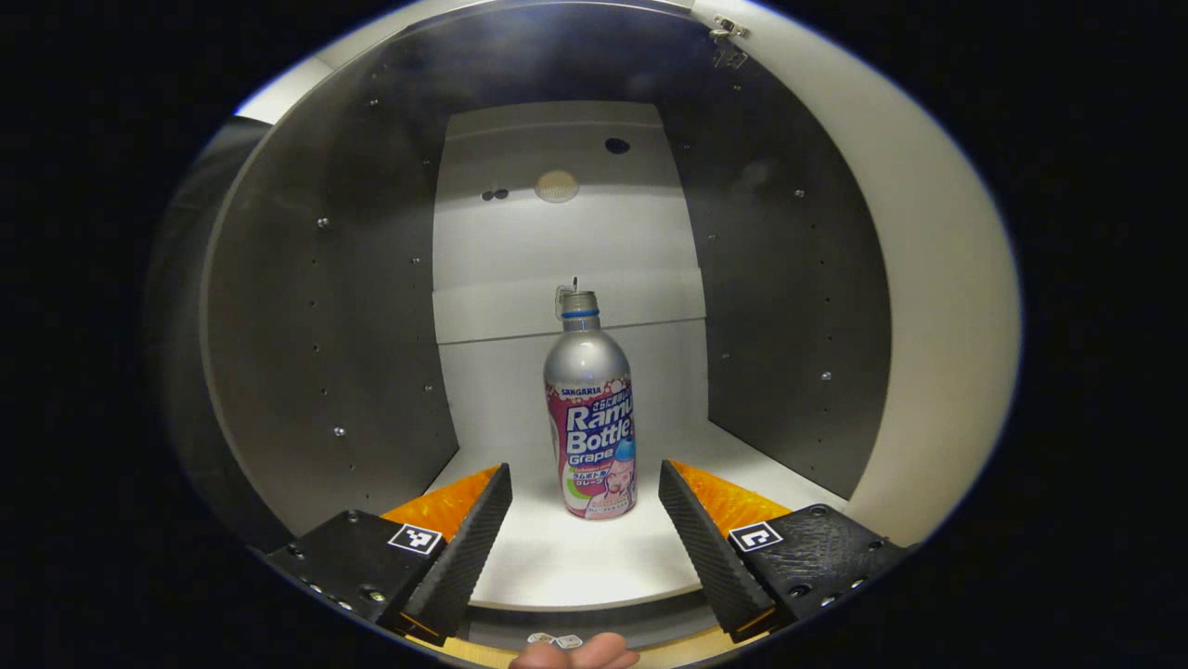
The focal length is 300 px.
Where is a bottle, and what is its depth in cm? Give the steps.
Pixel: (587, 370)
Opposite edges: (546, 403), (631, 393)
Span in the image = √((631 − 546)² + (403 − 393)²) = 86 px
True span ≈ 5.8 cm
Distance from the camera = focal length × true span ÷ span in the image = 300 × 5.8 ÷ 86 = 20.2 cm
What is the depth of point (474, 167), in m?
0.34
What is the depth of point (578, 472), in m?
0.19
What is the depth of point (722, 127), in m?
0.23
